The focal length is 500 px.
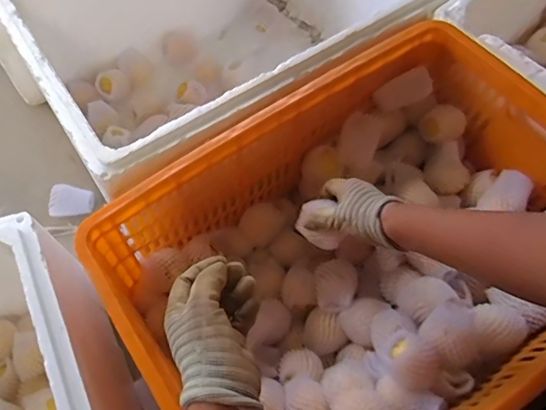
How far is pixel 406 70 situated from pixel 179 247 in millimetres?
431

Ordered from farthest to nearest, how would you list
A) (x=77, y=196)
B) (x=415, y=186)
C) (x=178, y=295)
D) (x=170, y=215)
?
(x=77, y=196) > (x=415, y=186) > (x=170, y=215) > (x=178, y=295)

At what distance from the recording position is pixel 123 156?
616 mm

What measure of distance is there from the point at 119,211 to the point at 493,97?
52.8 centimetres

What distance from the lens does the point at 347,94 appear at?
0.755 meters

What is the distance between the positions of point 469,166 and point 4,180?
827 mm

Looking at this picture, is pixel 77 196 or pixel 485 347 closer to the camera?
pixel 485 347

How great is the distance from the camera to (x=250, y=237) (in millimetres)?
814

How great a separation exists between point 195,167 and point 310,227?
0.166 metres

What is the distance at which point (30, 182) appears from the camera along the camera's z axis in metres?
0.917

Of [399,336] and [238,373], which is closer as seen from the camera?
[238,373]

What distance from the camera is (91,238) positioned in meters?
0.590

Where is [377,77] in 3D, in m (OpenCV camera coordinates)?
(0.149, -0.187, 0.769)

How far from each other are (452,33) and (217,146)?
0.363 m

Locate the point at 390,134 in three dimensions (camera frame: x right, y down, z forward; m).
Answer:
(0.175, -0.108, 0.806)

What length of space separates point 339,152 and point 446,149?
0.152 meters

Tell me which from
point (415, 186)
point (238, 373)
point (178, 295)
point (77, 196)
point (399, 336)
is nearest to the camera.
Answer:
point (238, 373)

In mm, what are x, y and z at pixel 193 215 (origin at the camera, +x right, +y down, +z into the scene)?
(-119, 16, 719)

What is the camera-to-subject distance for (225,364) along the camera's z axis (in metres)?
0.370

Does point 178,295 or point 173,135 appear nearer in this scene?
point 178,295

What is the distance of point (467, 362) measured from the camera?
60.1cm

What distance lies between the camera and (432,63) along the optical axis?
0.770 m

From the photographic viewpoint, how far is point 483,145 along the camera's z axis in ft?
2.624
